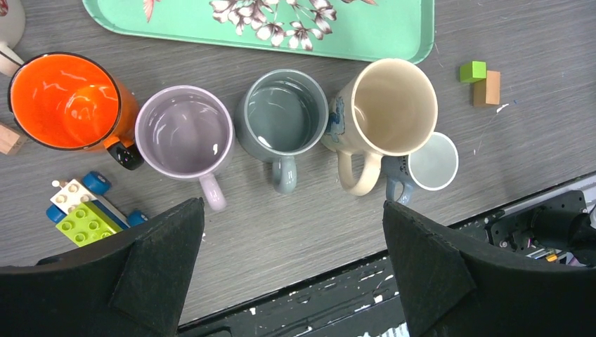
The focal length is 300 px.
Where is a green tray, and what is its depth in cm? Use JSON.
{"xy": [354, 29], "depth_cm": 42.1}
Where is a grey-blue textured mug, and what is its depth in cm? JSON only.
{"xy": [282, 114], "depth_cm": 39.8}
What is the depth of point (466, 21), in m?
0.469
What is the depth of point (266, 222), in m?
0.397
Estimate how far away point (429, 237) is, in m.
0.097
